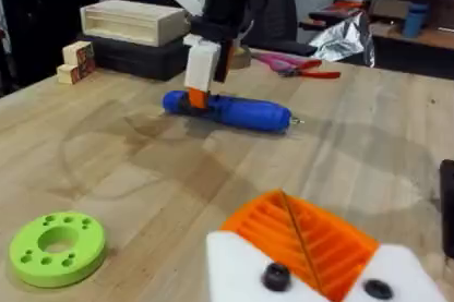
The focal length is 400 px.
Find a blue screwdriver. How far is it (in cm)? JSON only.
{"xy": [248, 113], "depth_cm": 59.7}
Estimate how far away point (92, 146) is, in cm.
56.9
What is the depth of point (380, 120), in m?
0.663
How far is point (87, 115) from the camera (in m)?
0.655
